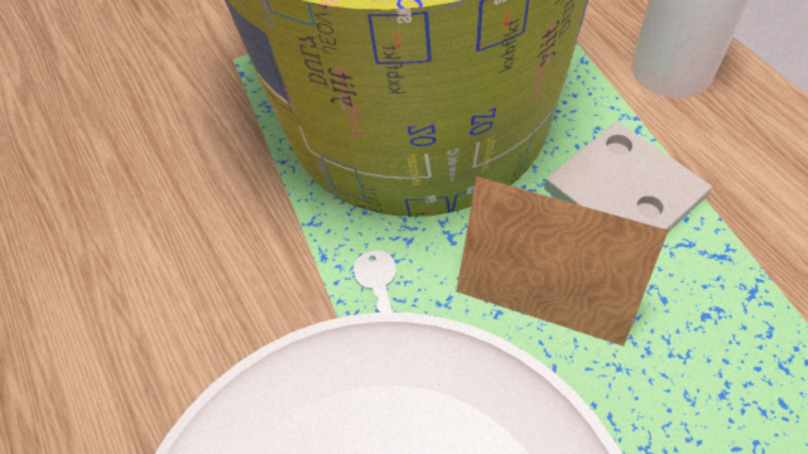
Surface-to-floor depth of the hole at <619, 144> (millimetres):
8
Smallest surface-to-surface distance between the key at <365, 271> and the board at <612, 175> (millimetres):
97
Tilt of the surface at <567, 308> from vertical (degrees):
25
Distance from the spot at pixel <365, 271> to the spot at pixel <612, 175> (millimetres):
147
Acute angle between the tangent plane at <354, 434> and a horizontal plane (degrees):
0
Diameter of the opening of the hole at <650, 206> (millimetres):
14
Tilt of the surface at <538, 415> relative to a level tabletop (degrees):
29
